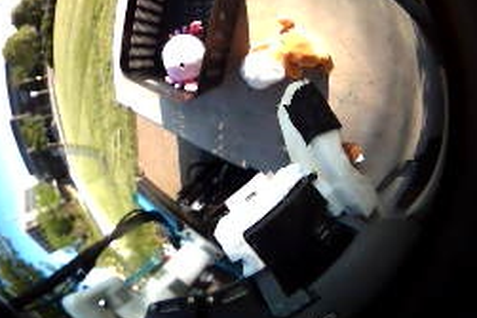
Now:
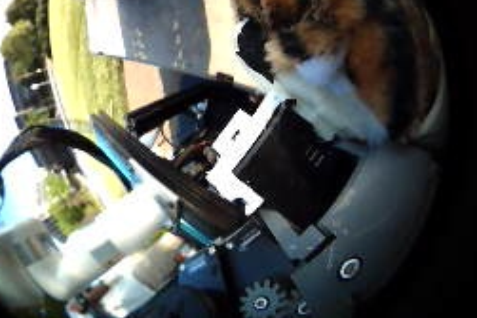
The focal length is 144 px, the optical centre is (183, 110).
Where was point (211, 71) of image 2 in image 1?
[245, 164]
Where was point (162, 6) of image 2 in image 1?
[211, 106]
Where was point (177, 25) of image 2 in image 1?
[222, 126]
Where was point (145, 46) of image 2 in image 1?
[186, 128]
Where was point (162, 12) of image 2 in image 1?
[210, 111]
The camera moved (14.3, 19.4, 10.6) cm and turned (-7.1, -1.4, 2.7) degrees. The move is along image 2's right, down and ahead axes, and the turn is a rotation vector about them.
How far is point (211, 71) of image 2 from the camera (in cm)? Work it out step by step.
Same point in image 1: (245, 164)
Lens distortion: too large to triangulate
Depth by eye ≈ 31.1 cm
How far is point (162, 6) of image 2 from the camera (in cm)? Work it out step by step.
Same point in image 1: (211, 106)
Lens distortion: too large to triangulate
Depth by eye ≈ 31.3 cm
